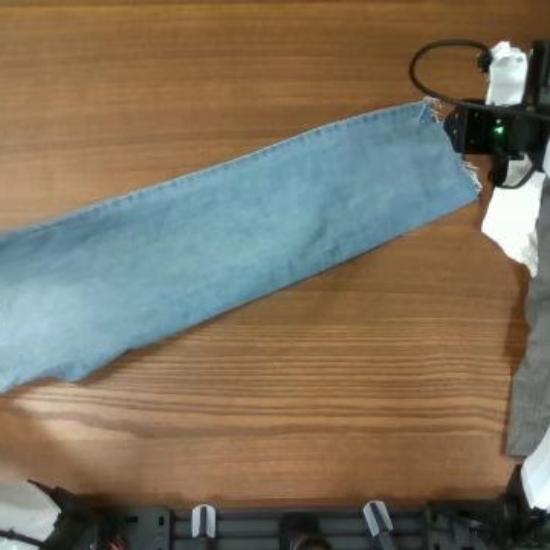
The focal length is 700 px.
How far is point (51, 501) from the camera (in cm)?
68.6
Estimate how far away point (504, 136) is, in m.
0.825
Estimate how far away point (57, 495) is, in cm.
70.7
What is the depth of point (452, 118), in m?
0.928
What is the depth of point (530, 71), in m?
0.775
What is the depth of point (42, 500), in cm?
67.2
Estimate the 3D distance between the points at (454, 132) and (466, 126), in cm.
7.0
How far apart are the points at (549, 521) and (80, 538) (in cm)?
47.7
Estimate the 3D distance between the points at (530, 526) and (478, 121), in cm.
47.0
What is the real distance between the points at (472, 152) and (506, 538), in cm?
45.0
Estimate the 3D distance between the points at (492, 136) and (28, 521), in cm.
66.1
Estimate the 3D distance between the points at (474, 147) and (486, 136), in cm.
1.9
